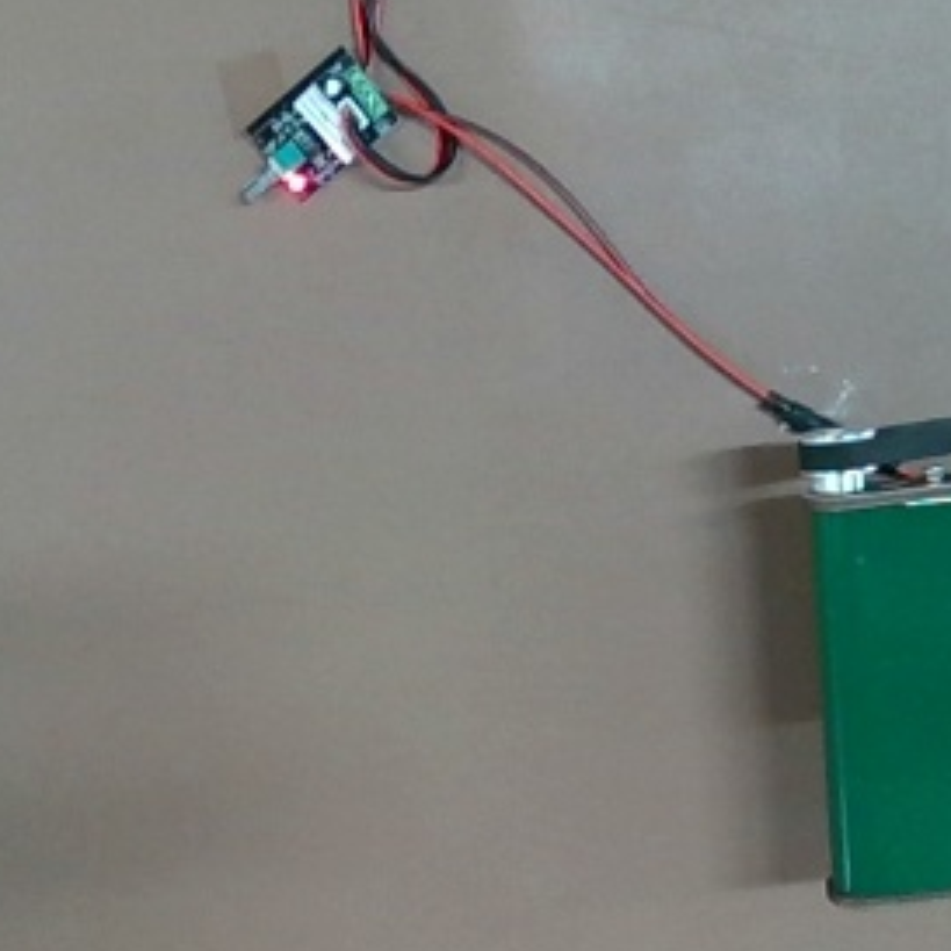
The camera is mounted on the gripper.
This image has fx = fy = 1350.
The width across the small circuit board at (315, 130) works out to 3.5 cm.
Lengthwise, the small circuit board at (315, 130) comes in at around 6.3 cm.
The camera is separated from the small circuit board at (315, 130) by 51.0 cm.
